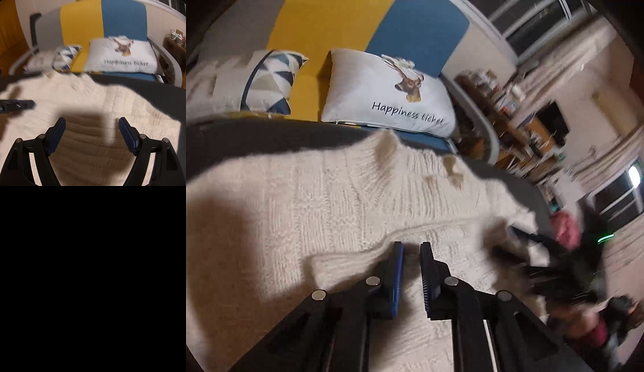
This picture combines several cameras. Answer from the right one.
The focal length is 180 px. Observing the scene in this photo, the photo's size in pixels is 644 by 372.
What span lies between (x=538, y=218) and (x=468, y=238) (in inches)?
15.21

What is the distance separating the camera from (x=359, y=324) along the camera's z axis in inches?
1.93

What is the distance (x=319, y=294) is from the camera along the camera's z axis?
6.1 centimetres

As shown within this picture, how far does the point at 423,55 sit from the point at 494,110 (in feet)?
1.751

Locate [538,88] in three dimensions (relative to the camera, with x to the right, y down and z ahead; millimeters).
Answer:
(1041, -907, 936)

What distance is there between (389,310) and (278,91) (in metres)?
0.453

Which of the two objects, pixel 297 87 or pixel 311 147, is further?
pixel 297 87

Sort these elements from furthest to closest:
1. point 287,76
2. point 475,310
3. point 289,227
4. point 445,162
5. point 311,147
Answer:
point 287,76 → point 445,162 → point 311,147 → point 289,227 → point 475,310

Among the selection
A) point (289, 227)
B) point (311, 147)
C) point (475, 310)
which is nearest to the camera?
point (475, 310)

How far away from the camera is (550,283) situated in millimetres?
120

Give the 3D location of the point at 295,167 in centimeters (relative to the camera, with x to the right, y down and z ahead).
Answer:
(-7.4, -2.0, 9.3)

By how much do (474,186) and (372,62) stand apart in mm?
498

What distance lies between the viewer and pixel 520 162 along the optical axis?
4.872 ft

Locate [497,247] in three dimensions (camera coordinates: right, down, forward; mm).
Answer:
(99, 55, 182)

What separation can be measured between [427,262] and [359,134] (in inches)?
5.85

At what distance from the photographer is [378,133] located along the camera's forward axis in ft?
0.470

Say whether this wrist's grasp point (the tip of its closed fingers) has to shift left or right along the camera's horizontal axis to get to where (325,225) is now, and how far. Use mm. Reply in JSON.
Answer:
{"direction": "left", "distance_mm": 51}

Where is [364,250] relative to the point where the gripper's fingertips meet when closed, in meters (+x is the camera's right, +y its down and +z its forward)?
(-0.029, -0.004, -0.028)

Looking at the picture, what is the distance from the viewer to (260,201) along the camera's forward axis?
7.4cm

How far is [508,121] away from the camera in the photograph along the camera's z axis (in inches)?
31.88

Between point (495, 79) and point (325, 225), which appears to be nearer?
point (325, 225)

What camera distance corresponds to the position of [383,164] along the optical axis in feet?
0.440

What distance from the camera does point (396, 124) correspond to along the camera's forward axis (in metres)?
0.497

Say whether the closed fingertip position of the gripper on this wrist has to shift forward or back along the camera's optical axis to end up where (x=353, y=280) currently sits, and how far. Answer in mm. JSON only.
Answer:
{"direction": "back", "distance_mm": 41}

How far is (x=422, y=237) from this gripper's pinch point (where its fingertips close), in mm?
11

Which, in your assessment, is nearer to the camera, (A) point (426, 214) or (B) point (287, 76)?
(A) point (426, 214)

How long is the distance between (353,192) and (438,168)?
10.4 centimetres
